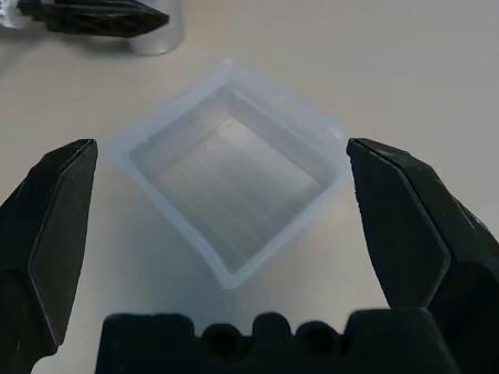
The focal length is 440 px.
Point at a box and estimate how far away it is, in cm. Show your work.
Location: (229, 185)
Edge pixels: (169, 220), (307, 105)
Span in pixels = √((307 − 169)² + (220 − 105)²) = 180 px
True span ≈ 12.5 cm
Depth = focal length × true span ÷ span in pixels = 440 × 12.5 ÷ 180 = 30.6 cm
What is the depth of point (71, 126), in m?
0.347
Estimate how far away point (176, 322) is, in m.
0.062
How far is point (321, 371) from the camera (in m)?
0.055
